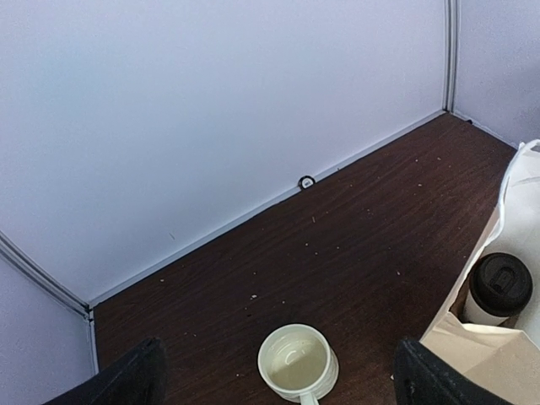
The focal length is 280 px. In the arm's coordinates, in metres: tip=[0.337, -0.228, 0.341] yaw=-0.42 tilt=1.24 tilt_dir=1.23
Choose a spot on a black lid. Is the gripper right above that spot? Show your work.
Black lid: at (501, 280)
Where the gripper would land: below the picture
Offset right in the picture: about 0.226 m
Offset up in the picture: about 0.101 m
Picture right, in the arm's axes = (cos(yaw), sin(yaw)) = (cos(-0.42), sin(-0.42)) = (0.913, -0.408)
Picture up, in the arm's axes = (-sin(yaw), cos(yaw)) = (0.408, 0.913)
Move = offset right * picture right + offset up * picture up = 0.226 * (0.913, -0.408) + 0.101 * (0.408, 0.913) = (0.248, 0.000) m
Goal = tip + move = (0.337, -0.228) + (0.248, 0.000) = (0.585, -0.228) m
Distance to move = sqrt(0.248^2 + 0.000^2) = 0.248 m
Lined up (within 0.02 m)? 0.248 >= 0.02, so no
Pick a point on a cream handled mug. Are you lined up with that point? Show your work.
Cream handled mug: at (299, 367)
Where the gripper would land: below the picture
Offset right in the picture: about -0.043 m
Offset up in the picture: about 0.077 m
Picture right, in the arm's axes = (cos(yaw), sin(yaw)) = (cos(-0.42), sin(-0.42)) = (0.913, -0.408)
Picture up, in the arm's axes = (-sin(yaw), cos(yaw)) = (0.408, 0.913)
Move = offset right * picture right + offset up * picture up = -0.043 * (0.913, -0.408) + 0.077 * (0.408, 0.913) = (-0.008, 0.088) m
Goal = tip + move = (0.337, -0.228) + (-0.008, 0.088) = (0.329, -0.140) m
Distance to move = sqrt((-0.008)^2 + 0.088^2) = 0.088 m
Lined up (within 0.02 m)? 0.088 >= 0.02, so no
